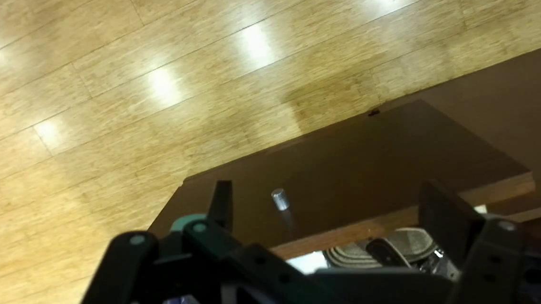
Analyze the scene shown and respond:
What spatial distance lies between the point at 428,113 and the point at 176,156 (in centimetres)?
101.5

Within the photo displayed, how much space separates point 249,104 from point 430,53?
1.903 ft

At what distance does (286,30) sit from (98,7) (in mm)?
602

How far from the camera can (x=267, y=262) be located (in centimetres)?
9.1

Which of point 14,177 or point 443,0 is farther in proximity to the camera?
point 14,177

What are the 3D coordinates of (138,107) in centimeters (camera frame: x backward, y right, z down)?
(-120.2, -46.1, -15.6)

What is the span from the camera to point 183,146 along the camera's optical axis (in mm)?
1245

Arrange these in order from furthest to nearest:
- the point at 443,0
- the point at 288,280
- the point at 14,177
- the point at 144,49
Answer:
the point at 14,177 > the point at 144,49 > the point at 443,0 > the point at 288,280

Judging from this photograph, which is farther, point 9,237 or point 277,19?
point 9,237

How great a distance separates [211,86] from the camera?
1.16m

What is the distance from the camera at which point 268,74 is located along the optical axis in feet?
3.71

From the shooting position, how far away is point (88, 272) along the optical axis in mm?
1510

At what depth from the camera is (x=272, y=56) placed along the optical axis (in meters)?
1.11

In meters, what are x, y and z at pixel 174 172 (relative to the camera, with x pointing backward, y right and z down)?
(-1.288, -0.357, 0.077)

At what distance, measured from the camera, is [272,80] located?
3.726ft

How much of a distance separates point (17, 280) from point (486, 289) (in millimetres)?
1987

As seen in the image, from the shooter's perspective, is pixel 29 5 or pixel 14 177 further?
pixel 14 177

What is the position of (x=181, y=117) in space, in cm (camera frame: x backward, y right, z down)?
(-120.2, -31.0, -12.1)

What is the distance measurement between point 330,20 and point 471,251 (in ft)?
3.46

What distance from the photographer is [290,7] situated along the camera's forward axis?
105.0cm

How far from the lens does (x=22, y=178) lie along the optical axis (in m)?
1.35

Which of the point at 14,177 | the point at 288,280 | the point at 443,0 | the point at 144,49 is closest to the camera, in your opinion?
the point at 288,280

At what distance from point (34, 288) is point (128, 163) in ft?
2.81
